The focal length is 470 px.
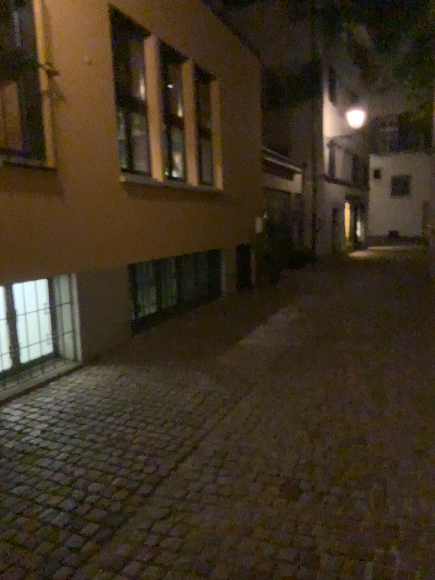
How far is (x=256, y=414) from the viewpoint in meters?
3.82

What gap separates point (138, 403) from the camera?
13.4 feet

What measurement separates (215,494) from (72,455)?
3.60ft

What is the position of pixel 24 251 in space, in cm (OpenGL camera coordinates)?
(-179, 30, -441)

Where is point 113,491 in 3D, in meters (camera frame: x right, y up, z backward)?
(-0.61, -1.24, -2.82)

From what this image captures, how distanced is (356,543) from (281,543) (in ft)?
1.15

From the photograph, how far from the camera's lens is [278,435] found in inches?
135

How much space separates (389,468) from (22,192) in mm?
3743

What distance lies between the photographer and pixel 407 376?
445 cm

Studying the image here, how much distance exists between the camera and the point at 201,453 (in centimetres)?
322

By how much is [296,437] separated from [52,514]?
1676 millimetres

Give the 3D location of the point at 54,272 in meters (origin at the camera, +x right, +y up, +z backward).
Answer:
(-1.64, 0.12, -4.80)

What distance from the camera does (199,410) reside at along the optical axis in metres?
3.94

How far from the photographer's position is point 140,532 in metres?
2.45

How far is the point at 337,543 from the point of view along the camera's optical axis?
7.40 feet

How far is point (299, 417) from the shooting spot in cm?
373
